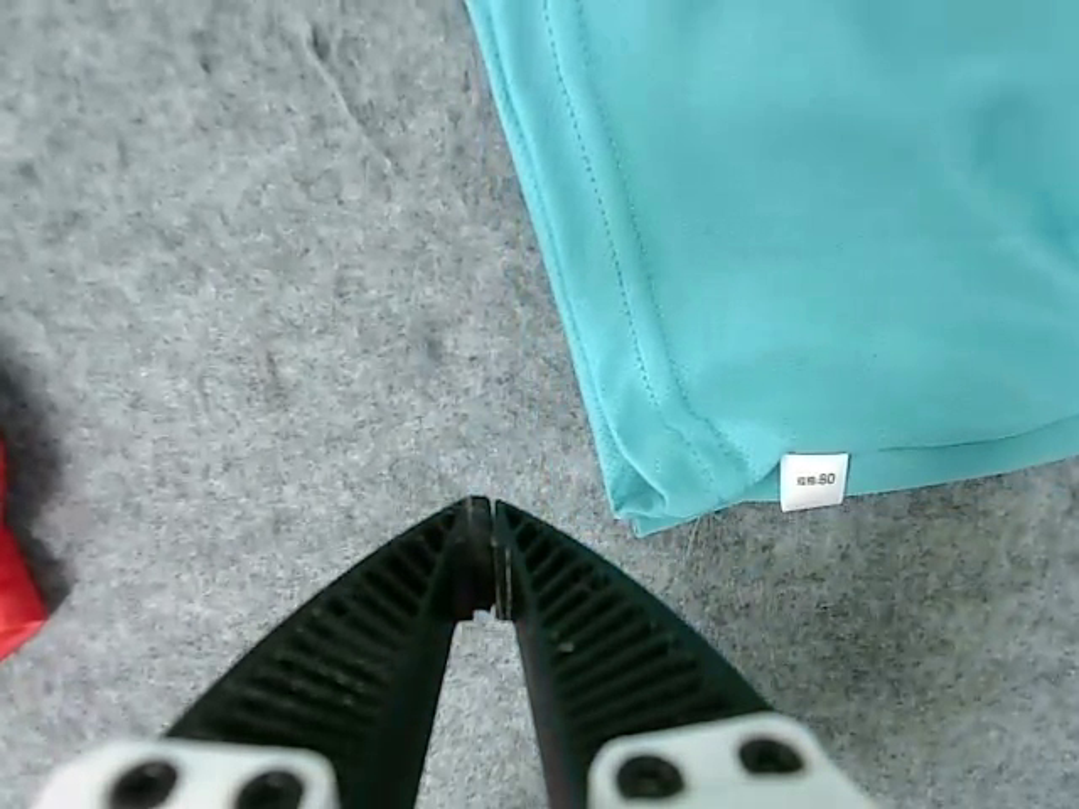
[INFO] point-to-point distance the teal shirt at (x=803, y=206)–the small white sewn-in label at (x=811, y=479): 7 centimetres
